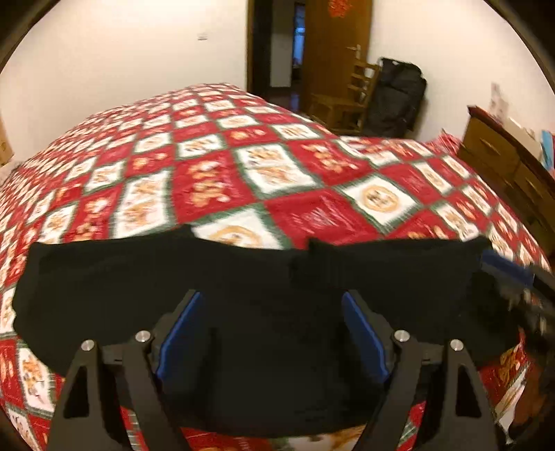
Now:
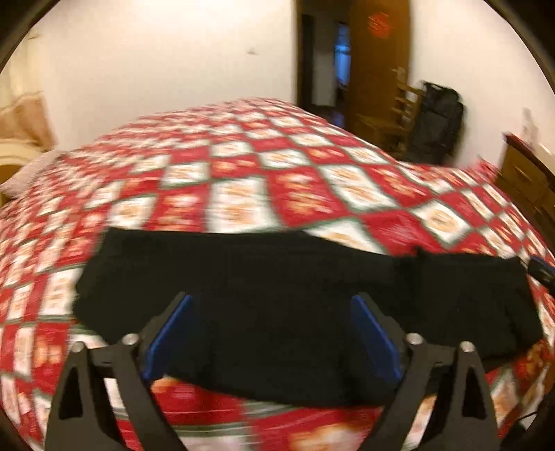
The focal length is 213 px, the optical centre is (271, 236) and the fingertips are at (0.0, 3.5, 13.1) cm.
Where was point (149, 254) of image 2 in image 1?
[64, 267]
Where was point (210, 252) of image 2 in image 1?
[99, 261]
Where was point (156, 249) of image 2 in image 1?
[68, 262]
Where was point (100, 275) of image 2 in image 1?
[34, 292]
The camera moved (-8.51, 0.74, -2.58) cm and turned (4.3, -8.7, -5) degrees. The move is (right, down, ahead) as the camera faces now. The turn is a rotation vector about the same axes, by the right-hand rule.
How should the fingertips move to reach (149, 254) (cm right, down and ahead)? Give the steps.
In image 1: (64, 267)
Lens distortion: too large to triangulate
Depth by eye ~ 20.3 cm
Right of the camera ~ -13.2 cm
Down from the camera ~ 1.9 cm
From the fingertips = (right, down, depth) - fingertips = (-13.2, 1.9, 20.3) - (0.0, 3.5, 13.1) = (-13.2, -1.6, 7.2) cm
Would the fingertips close on that exact spot? no
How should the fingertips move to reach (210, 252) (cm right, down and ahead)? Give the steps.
In image 1: (99, 261)
Lens distortion: too large to triangulate
Depth by eye ~ 20.6 cm
Right of the camera ~ -6.1 cm
Down from the camera ~ 1.6 cm
From the fingertips = (right, down, depth) - fingertips = (-6.1, 1.6, 20.6) - (0.0, 3.5, 13.1) = (-6.1, -1.9, 7.5) cm
Would the fingertips close on that exact spot? no
